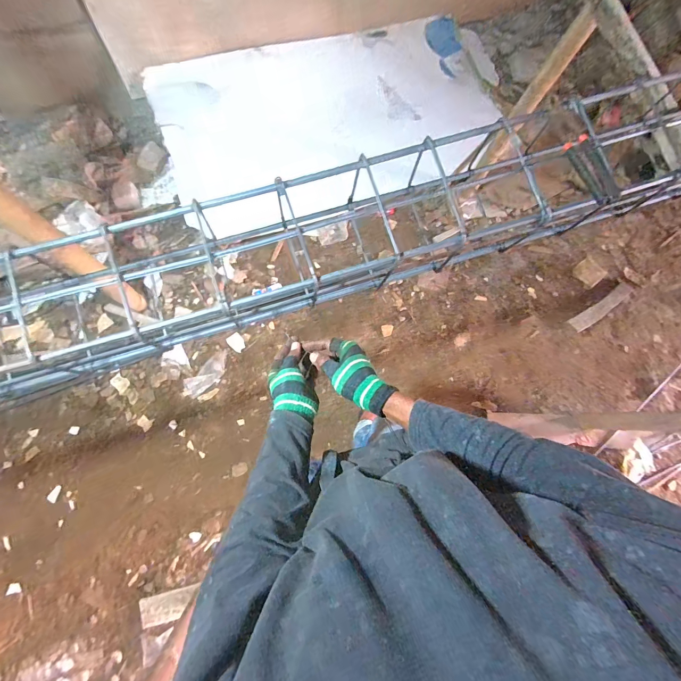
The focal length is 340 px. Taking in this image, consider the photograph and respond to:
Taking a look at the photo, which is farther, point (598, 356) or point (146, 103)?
point (146, 103)

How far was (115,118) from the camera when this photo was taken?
1.674m

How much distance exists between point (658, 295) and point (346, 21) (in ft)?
6.417

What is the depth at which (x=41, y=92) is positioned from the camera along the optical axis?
5.187 feet

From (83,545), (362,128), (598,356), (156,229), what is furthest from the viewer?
(362,128)

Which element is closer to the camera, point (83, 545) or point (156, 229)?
point (83, 545)

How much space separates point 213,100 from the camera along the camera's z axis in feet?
5.532

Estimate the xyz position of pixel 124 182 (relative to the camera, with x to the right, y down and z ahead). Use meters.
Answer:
(-1.028, -0.754, 1.612)

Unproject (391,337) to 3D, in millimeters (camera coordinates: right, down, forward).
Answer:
(219, -13, 1458)

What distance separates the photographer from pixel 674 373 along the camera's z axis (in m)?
1.469

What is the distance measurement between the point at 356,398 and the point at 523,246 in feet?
4.685

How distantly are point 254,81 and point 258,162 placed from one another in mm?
370

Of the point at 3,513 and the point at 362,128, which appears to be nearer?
the point at 3,513

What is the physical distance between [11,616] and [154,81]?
7.365ft

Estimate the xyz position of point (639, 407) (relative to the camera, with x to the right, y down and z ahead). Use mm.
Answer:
(1199, 270, 1356)

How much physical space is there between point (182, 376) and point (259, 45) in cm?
165.5

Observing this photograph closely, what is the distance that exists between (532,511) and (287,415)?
12.64 inches

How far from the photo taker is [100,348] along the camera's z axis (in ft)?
4.666

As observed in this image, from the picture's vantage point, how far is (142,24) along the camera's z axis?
146.5cm

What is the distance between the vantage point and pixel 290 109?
1.853 meters

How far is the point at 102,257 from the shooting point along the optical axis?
1.526 metres

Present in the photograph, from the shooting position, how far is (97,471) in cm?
134.2

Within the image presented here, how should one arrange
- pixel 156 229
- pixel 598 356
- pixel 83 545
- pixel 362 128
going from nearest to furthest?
pixel 83 545 → pixel 598 356 → pixel 156 229 → pixel 362 128
